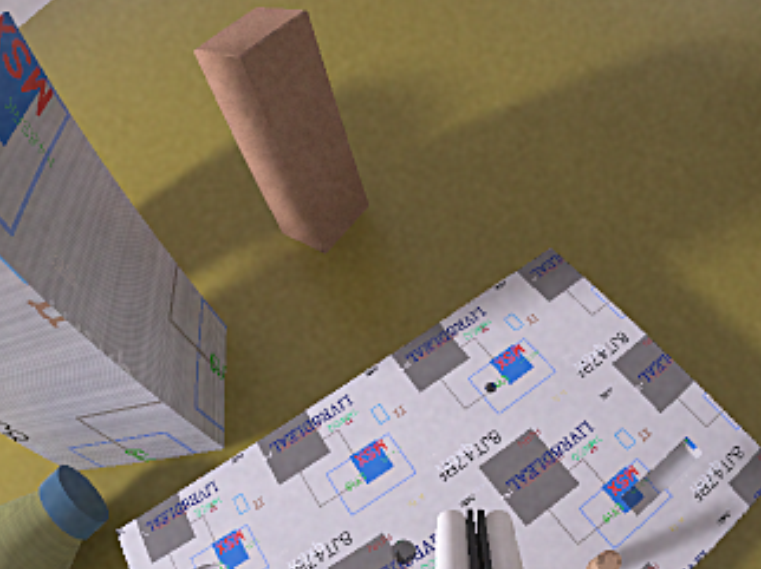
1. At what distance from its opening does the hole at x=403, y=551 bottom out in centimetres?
0.8
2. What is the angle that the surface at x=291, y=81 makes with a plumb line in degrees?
0
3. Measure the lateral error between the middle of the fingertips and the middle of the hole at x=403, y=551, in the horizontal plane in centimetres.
2.5
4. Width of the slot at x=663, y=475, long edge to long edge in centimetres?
0.8
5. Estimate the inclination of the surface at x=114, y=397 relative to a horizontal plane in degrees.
90
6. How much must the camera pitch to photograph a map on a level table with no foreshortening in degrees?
38
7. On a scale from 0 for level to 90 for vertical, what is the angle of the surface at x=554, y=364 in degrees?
0
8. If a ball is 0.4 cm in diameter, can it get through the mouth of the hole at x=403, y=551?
Yes.
